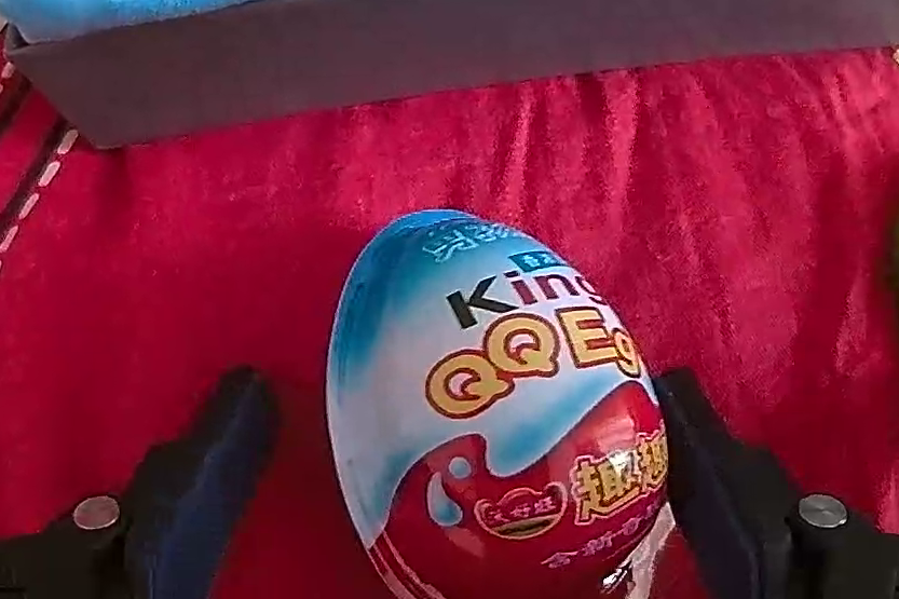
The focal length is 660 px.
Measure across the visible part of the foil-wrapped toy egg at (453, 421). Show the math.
True size ≈ 4.7 cm
Edges: (330, 443), (653, 387)
Apparent size = √((653 - 330)² + (443 - 387)²) = 328 px
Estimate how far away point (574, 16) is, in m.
0.12
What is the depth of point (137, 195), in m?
0.13
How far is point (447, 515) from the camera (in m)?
0.08
